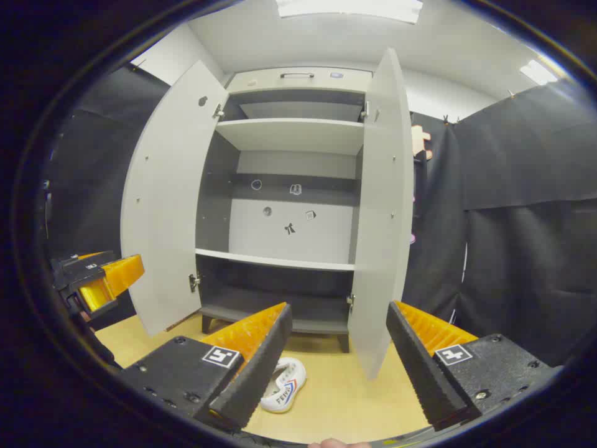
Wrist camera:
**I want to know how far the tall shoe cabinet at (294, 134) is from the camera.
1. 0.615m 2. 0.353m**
1

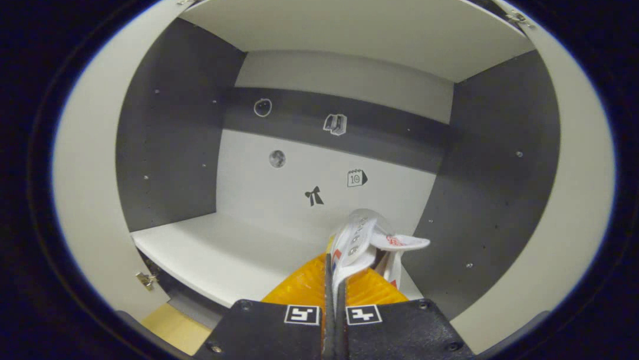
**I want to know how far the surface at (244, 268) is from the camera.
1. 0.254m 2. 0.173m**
1

